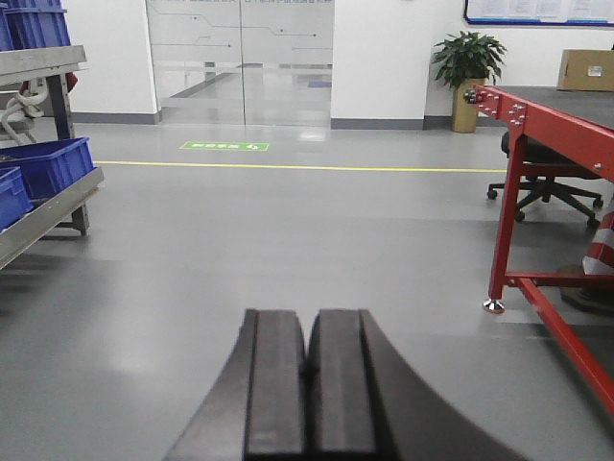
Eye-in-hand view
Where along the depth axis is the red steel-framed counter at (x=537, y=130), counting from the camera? 149.4 centimeters.
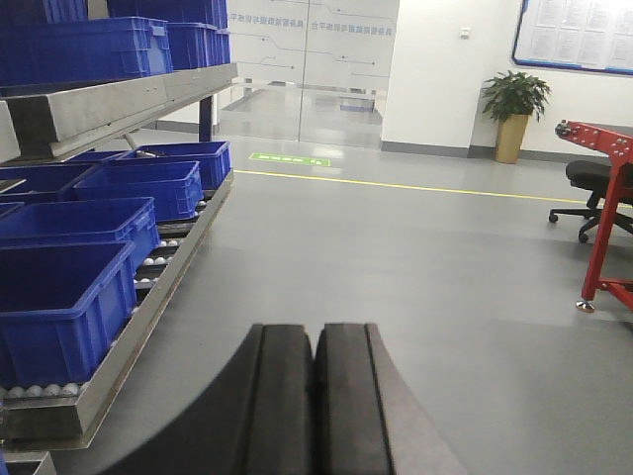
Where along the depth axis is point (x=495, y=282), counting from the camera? 238.1 centimeters.
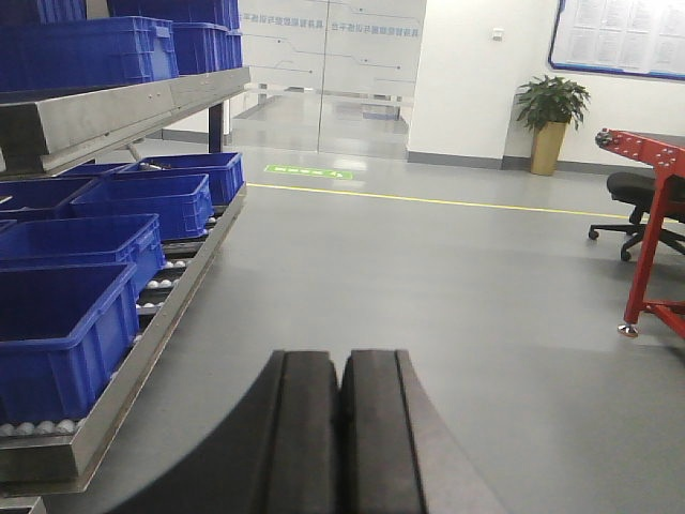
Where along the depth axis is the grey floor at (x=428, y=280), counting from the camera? 254.8 centimeters.
